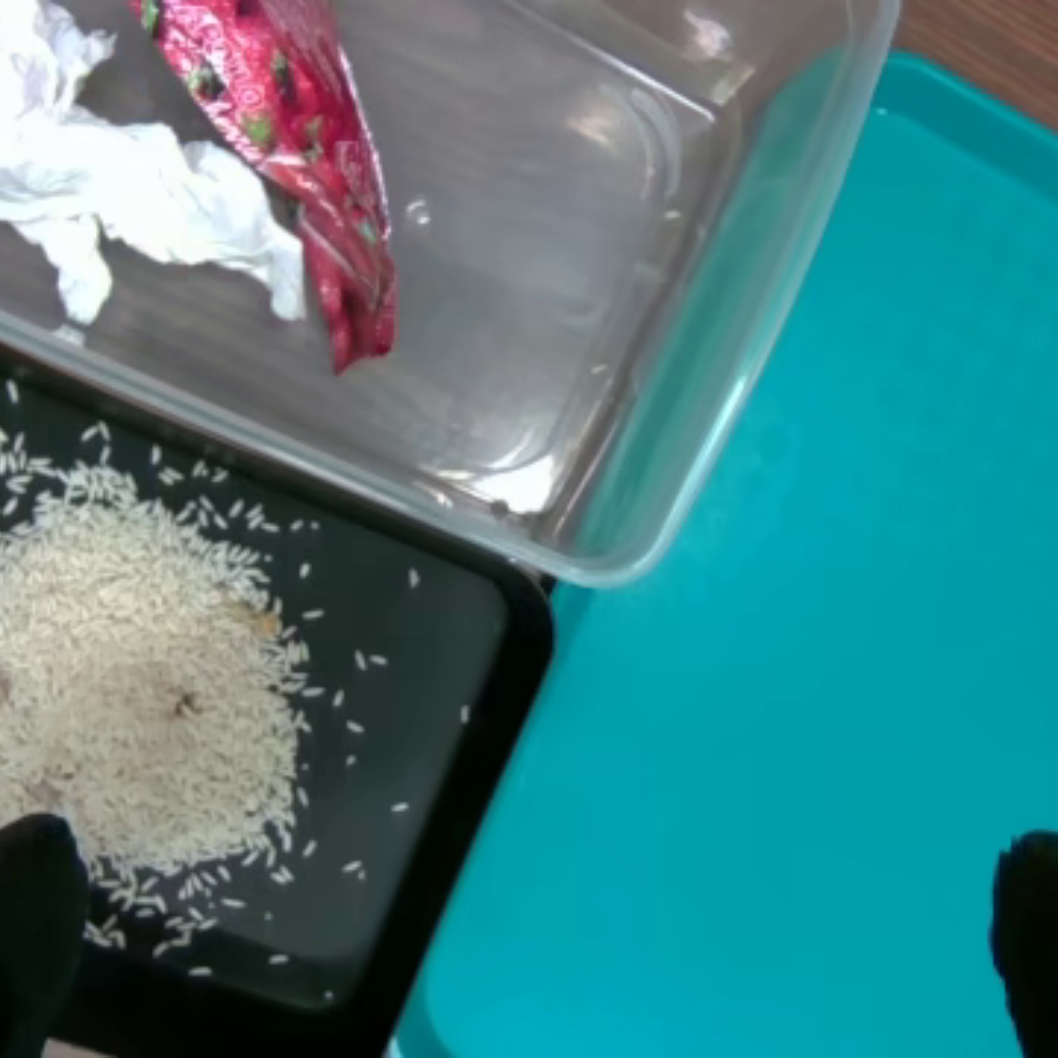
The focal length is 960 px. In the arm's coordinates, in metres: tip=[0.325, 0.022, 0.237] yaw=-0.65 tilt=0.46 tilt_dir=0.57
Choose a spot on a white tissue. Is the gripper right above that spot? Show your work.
White tissue: pixel (80, 177)
Going straight down, the gripper lands at: (424, 606)
Error right in the image ≈ -0.103 m
Error up in the image ≈ 0.130 m
Image right, in the arm's axes = (cos(yaw), sin(yaw)) = (cos(-0.65), sin(-0.65)) = (0.796, -0.605)
Image up, in the arm's axes = (-sin(yaw), cos(yaw)) = (0.605, 0.796)
Move = error right × image right + error up × image up = -0.103 × (0.796, -0.605) + 0.130 × (0.605, 0.796) = (-0.003, 0.166) m
New position = tip + move = (0.325, 0.022) + (-0.003, 0.166) = (0.322, 0.188) m
Distance to move = √((-0.003)² + 0.166²) = 0.166 m
Lined up (within 0.02 m)? 0.166 ≥ 0.02, so no
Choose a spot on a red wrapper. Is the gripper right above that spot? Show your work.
Red wrapper: pixel (251, 48)
Going straight down, the gripper lands at: (424, 606)
Error right in the image ≈ -0.055 m
Error up in the image ≈ 0.172 m
Image right, in the arm's axes = (cos(yaw), sin(yaw)) = (cos(-0.65), sin(-0.65)) = (0.796, -0.605)
Image up, in the arm's axes = (-sin(yaw), cos(yaw)) = (0.605, 0.796)
Move = error right × image right + error up × image up = -0.055 × (0.796, -0.605) + 0.172 × (0.605, 0.796) = (0.060, 0.170) m
New position = tip + move = (0.325, 0.022) + (0.060, 0.170) = (0.385, 0.192) m
Distance to move = √(0.060² + 0.170²) = 0.180 m
Lined up (within 0.02 m)? 0.180 ≥ 0.02, so no
